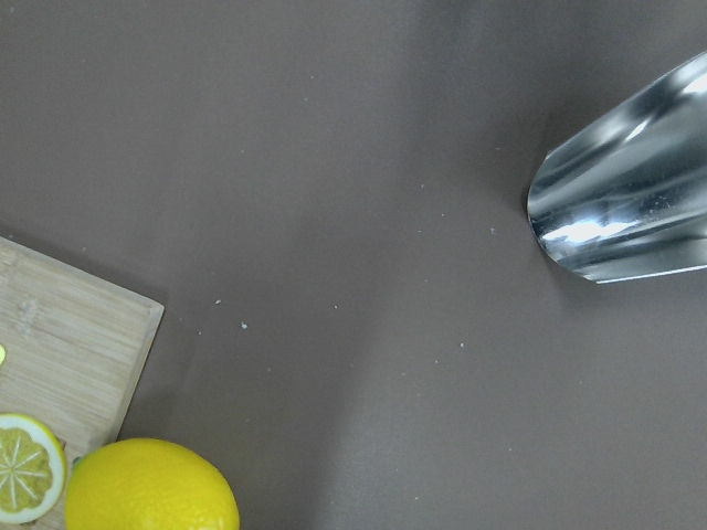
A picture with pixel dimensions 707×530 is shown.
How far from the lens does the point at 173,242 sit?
0.285m

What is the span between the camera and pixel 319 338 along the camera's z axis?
0.282 metres

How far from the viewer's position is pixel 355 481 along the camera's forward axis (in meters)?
0.283

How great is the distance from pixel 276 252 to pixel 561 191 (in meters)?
0.152

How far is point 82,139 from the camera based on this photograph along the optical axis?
0.939 ft

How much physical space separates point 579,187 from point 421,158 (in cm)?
8.0

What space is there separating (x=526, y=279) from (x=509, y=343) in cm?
3.6

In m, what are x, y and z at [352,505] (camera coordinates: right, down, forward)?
(-0.001, 0.134, 0.284)

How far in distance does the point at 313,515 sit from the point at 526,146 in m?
0.234

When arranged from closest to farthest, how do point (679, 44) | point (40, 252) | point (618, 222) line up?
point (618, 222) → point (679, 44) → point (40, 252)

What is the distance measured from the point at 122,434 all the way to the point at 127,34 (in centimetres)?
22.4

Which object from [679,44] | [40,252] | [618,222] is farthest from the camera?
[40,252]

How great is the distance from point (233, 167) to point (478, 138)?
0.134 m

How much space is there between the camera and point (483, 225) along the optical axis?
27.5cm

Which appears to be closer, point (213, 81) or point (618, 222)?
point (618, 222)

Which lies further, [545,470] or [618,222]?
[545,470]

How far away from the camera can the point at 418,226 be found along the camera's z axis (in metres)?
0.277

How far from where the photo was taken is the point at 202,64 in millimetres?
281

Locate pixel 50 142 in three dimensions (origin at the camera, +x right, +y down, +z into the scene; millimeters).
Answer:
(-172, -68, 288)

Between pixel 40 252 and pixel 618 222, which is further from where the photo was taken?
pixel 40 252

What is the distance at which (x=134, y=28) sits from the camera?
0.283 m

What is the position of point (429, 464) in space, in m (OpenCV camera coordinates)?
(0.041, 0.110, 0.281)

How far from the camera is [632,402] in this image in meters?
0.273
